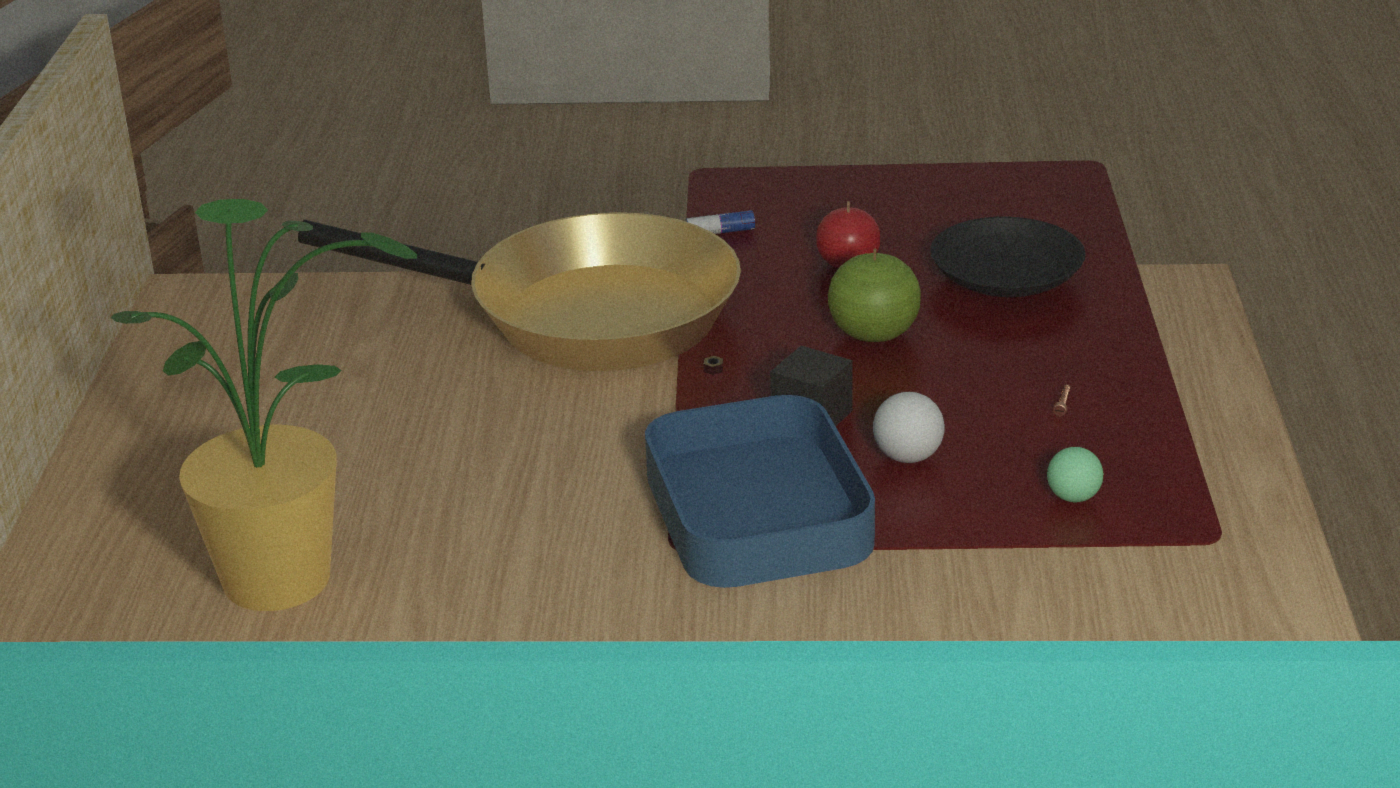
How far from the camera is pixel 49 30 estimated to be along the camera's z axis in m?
2.581

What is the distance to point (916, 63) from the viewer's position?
13.539 feet

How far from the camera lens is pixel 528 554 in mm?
1665

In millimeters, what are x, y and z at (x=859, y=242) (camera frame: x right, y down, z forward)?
(146, -139, 2002)

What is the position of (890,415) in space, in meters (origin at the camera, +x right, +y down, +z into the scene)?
(0.150, 0.017, 1.723)

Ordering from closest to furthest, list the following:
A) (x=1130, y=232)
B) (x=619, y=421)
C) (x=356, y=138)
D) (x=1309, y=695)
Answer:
(x=1309, y=695)
(x=619, y=421)
(x=1130, y=232)
(x=356, y=138)

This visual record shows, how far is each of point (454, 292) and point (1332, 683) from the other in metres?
0.966

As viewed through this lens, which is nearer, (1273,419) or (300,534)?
(300,534)

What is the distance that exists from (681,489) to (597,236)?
1.320ft

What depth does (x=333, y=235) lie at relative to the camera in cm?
198.2

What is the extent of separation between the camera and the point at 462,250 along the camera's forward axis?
11.579 feet

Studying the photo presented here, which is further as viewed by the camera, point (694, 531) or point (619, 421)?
point (619, 421)

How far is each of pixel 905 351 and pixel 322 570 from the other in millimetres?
564

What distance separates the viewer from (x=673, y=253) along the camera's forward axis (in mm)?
2033

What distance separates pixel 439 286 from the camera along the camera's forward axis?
203.8 centimetres

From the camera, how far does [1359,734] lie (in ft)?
4.432

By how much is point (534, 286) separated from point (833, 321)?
11.09 inches
